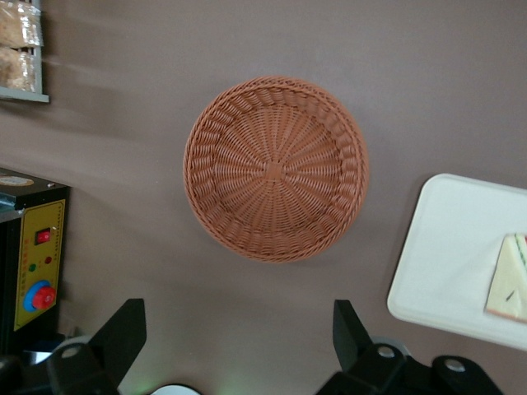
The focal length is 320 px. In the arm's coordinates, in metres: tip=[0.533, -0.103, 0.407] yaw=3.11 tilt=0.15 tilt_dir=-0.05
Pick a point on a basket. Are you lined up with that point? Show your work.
Basket: pixel (275, 168)
Spot straight below the gripper: (290, 195)
Error right in the picture ≈ -0.025 m
Error up in the picture ≈ 0.046 m
Picture right, in the arm's axes = (cos(yaw), sin(yaw)) = (cos(3.11), sin(3.11)) = (-1.000, 0.032)
Picture up, in the arm's axes = (-sin(yaw), cos(yaw)) = (-0.032, -1.000)
Move = error right * picture right + error up * picture up = -0.025 * (-1.000, 0.032) + 0.046 * (-0.032, -1.000) = (0.024, -0.047) m
Goal = tip + move = (0.533, -0.103) + (0.024, -0.047) = (0.557, -0.150) m
Length of the move = sqrt(0.024^2 + (-0.047)^2) = 0.053 m
Lined up (within 0.02 m)? 0.053 >= 0.02, so no
